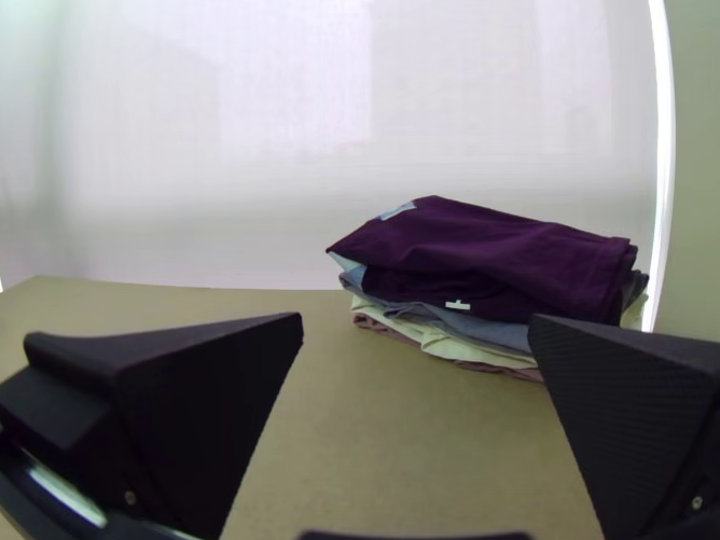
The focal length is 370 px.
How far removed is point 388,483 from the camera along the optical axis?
0.728ft

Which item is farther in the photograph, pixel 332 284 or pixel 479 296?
pixel 332 284

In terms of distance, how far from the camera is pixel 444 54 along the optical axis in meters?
0.526

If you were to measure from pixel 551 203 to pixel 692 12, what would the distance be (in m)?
0.568

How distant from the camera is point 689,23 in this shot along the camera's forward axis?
0.392m

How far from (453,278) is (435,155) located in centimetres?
32.2

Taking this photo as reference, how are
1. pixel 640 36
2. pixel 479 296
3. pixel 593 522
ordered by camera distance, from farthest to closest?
pixel 640 36, pixel 479 296, pixel 593 522

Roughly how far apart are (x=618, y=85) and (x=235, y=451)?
0.752m

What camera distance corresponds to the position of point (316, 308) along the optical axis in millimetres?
516

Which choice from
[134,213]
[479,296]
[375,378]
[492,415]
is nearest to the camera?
[492,415]

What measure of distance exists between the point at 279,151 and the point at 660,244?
772 millimetres

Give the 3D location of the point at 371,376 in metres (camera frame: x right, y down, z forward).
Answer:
(0.009, 0.104, 0.350)

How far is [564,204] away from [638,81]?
30.0cm

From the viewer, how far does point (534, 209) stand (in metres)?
0.595

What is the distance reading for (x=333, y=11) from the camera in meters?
0.521

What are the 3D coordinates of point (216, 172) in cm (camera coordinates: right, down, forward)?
(-27.2, -17.1, 63.7)

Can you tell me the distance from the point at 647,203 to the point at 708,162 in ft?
0.592

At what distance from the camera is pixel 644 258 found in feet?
1.963

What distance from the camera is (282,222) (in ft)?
2.138

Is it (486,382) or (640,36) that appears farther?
(640,36)

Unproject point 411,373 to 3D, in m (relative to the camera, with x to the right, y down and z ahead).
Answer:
(0.047, 0.101, 0.349)

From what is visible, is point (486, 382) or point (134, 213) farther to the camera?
point (134, 213)

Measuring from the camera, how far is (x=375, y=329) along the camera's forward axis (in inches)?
17.31
